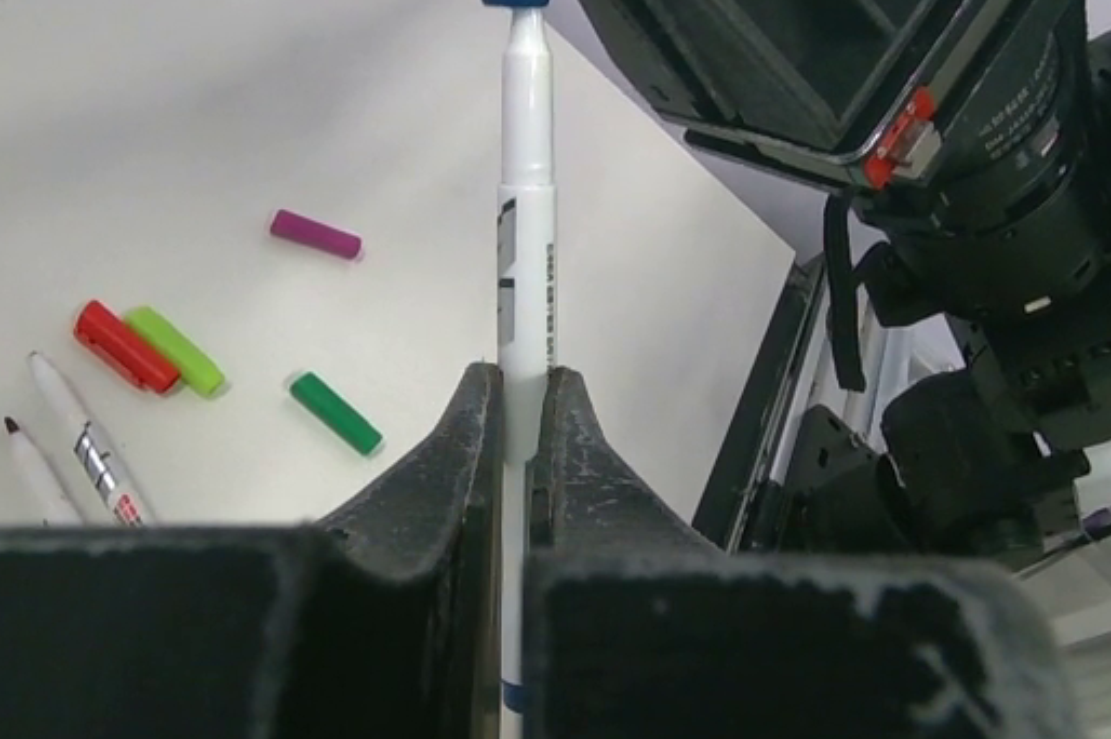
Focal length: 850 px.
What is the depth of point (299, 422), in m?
0.340
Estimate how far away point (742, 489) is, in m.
0.474
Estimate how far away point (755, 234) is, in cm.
65.0
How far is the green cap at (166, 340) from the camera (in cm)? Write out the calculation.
Physical span: about 4.4 cm
Edges: (134, 309), (218, 390)
Span in the image = sqrt((218 - 134)^2 + (390 - 309)^2) = 117 px
Depth = focal length * physical span / span in the image = 850 * 4.4 / 117 = 32.0 cm
